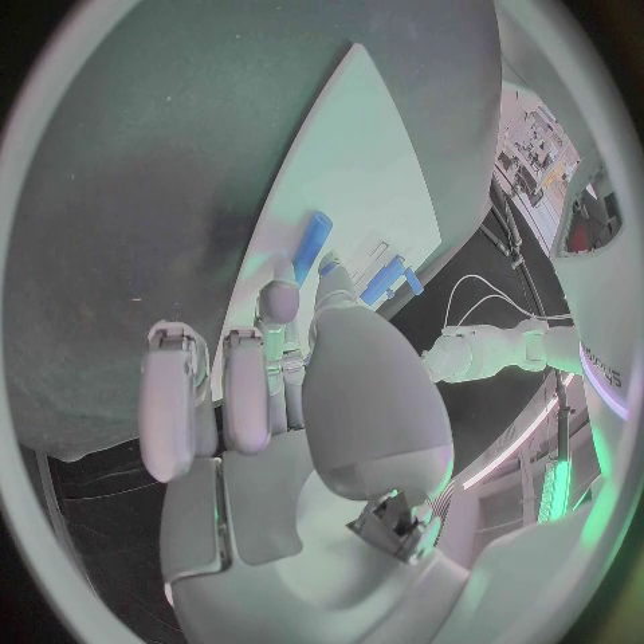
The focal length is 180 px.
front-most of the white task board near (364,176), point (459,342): the white task board near (364,176)
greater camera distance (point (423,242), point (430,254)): point (430,254)
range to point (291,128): 7.0 cm
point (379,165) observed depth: 10.9 cm
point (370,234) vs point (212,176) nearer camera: point (212,176)
